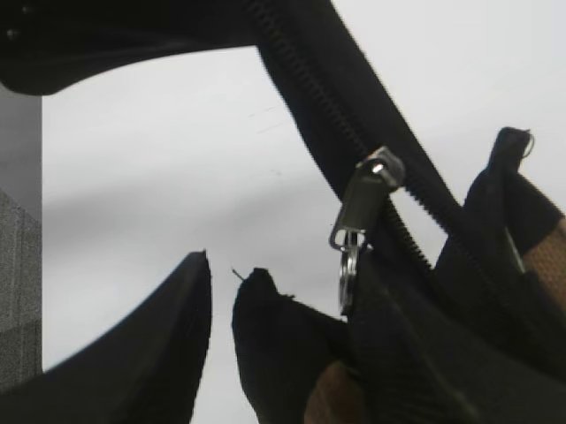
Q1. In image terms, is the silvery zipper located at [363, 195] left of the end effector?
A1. No.

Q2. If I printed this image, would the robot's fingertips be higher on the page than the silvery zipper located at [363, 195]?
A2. No.

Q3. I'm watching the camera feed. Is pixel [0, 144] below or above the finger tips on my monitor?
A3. Above.

